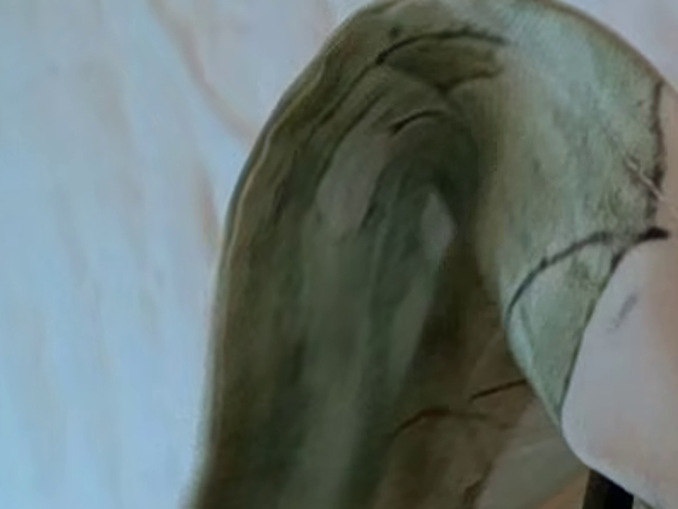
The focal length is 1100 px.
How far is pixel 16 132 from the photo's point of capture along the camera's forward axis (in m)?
0.758

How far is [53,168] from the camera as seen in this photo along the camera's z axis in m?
0.730

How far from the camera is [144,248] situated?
67.3 centimetres

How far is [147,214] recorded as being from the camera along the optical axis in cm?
66.4

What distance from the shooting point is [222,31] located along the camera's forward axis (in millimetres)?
590
